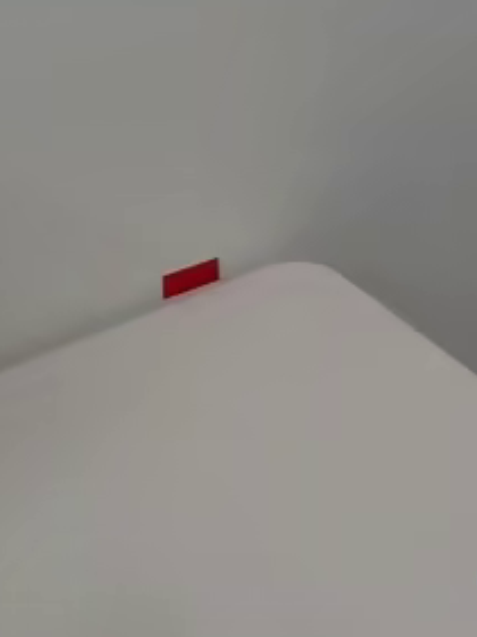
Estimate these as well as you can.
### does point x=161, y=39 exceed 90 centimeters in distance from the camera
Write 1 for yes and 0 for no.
0

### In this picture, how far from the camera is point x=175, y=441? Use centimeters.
50.2 centimeters or so.

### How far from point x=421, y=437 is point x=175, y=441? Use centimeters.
Estimated: 13.4 centimeters.

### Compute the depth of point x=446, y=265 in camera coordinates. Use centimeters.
It's roughly 73.0 centimeters from the lens.

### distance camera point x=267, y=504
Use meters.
Approximately 0.451 meters.

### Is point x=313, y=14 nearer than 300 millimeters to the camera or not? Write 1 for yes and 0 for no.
0

